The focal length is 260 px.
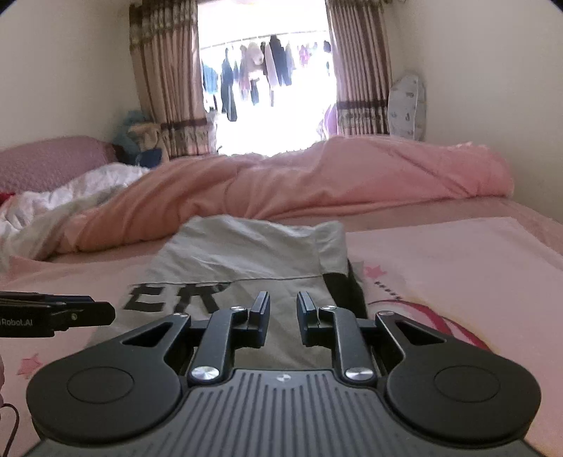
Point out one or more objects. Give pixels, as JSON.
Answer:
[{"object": "bright window", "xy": [267, 77]}]

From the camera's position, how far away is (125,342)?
6.3 cm

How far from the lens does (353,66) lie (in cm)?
195.2

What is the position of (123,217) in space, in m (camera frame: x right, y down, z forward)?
(-0.400, -0.041, 0.571)

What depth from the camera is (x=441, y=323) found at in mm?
214

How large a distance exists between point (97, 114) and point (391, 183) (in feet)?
7.940

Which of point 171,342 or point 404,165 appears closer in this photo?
point 171,342

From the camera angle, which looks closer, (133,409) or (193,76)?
(133,409)

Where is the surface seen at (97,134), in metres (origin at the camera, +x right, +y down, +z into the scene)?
(-1.652, -0.883, 1.775)

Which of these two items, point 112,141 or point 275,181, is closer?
point 275,181

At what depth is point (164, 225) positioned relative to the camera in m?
0.607

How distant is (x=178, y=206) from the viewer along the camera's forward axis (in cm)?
61.0

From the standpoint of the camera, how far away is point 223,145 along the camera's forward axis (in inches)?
97.81

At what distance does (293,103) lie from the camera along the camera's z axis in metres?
2.743

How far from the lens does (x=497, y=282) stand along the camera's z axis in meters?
0.245

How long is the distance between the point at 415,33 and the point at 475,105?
999 millimetres

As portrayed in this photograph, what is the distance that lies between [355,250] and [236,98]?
307.3 cm

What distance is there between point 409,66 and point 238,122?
2047 mm
